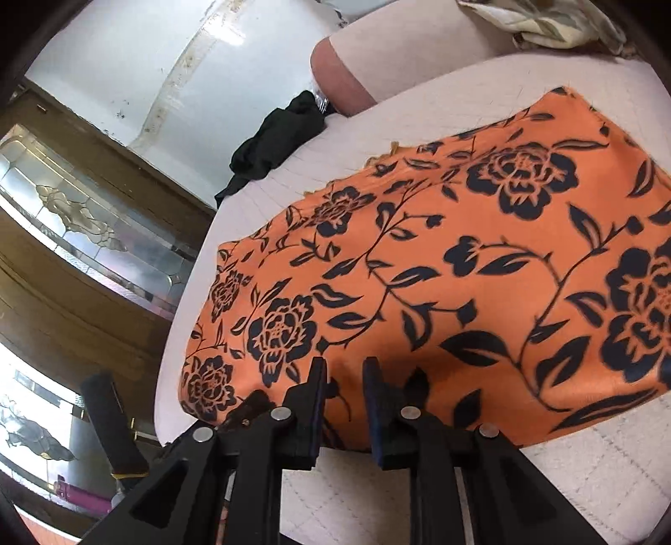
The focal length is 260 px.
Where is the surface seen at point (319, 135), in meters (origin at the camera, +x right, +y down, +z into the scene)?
(-0.042, -0.361, 0.503)

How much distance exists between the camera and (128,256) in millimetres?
736

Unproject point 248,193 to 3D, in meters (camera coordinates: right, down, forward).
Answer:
(-0.221, -0.249, 0.574)

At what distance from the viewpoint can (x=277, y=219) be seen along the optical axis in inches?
11.57

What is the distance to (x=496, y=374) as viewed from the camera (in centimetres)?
9.3

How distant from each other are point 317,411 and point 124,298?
99.6 centimetres

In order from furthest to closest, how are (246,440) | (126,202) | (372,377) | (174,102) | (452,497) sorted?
(126,202)
(174,102)
(372,377)
(246,440)
(452,497)

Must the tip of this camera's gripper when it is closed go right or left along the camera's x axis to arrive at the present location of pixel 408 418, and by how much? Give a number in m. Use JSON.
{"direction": "right", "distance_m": 0.021}

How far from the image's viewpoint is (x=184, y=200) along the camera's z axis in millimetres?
953

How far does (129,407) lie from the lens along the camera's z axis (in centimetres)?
65.2

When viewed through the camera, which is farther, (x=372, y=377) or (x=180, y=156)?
(x=180, y=156)

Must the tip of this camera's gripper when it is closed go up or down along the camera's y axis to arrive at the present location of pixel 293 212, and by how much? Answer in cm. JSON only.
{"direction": "up", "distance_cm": 13.0}

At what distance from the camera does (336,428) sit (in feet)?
0.431

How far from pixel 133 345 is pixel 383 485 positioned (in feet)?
3.200

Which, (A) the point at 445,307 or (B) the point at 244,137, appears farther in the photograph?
(B) the point at 244,137

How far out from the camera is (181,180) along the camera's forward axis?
94.1 centimetres

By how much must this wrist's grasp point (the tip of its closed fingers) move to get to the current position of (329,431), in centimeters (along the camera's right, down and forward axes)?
(-0.6, 4.3, 0.4)

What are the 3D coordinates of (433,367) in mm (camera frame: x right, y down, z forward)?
(45, 35, 113)

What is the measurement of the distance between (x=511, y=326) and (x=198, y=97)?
1.034 m

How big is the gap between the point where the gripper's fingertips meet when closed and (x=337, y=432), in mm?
42

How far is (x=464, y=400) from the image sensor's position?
98mm

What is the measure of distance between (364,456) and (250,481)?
10.2 centimetres

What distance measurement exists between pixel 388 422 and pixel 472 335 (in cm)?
5.9

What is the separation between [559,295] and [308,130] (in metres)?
0.509

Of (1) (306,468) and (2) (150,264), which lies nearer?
(1) (306,468)

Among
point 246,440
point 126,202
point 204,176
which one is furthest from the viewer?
point 204,176

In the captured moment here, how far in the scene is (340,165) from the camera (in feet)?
1.167
